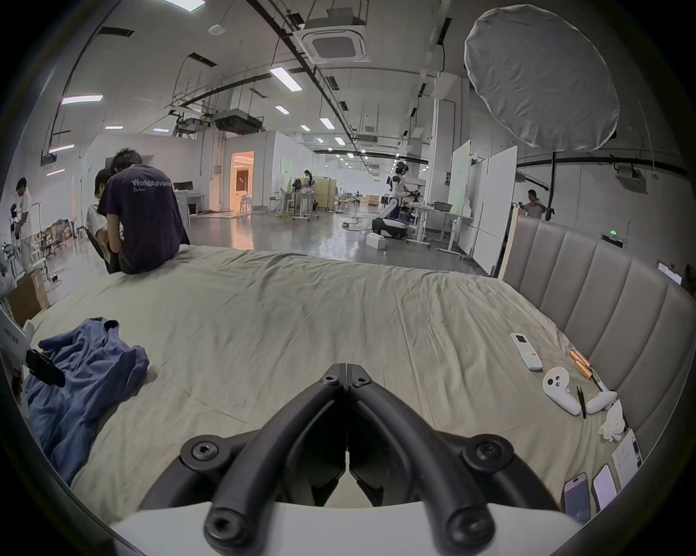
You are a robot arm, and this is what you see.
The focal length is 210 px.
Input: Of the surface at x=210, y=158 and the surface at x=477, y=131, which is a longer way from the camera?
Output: surface at x=210, y=158
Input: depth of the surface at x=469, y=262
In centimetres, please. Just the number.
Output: 306
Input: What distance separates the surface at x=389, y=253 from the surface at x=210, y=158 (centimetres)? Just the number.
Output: 681
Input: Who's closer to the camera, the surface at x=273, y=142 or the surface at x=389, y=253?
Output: surface at x=389, y=253
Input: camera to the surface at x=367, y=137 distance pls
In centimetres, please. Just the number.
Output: 617
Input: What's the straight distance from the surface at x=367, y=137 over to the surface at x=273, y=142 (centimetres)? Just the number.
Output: 323
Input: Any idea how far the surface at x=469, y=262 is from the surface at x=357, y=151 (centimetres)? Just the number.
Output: 547
